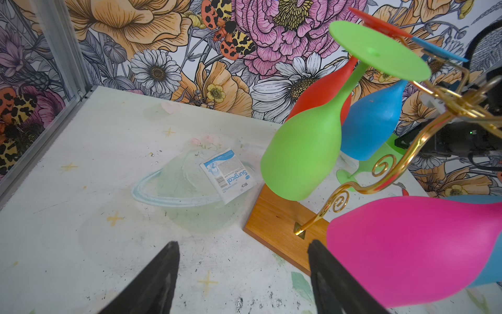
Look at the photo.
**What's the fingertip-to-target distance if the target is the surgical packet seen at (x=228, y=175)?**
33 cm

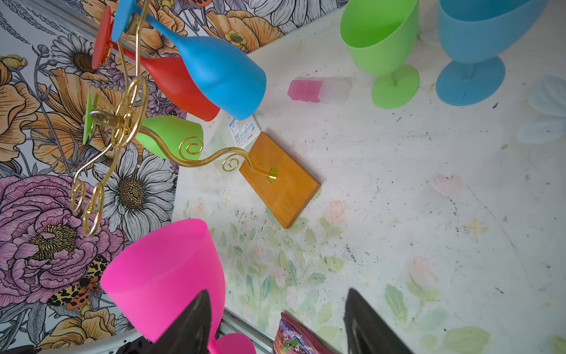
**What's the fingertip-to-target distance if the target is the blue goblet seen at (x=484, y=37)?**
28 cm

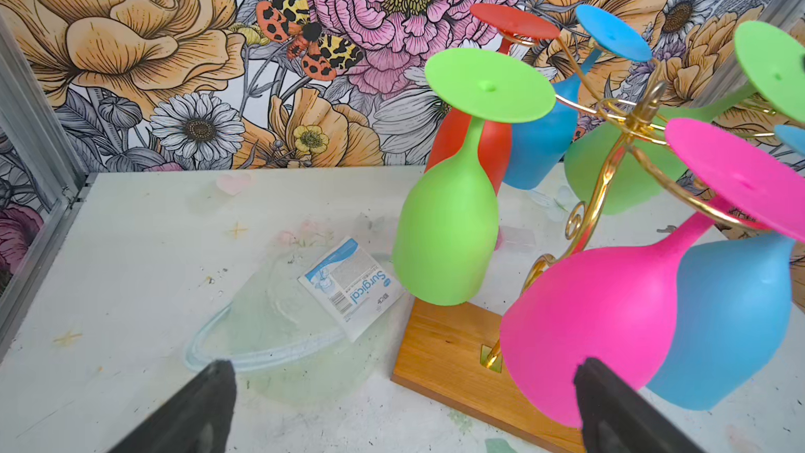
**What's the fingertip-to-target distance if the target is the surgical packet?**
39 cm

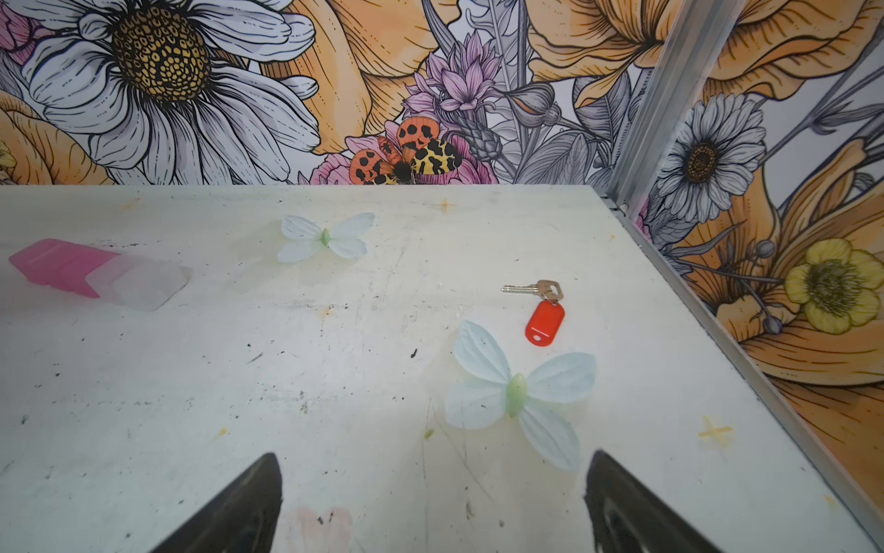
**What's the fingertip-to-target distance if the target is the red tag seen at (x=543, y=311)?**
19 cm

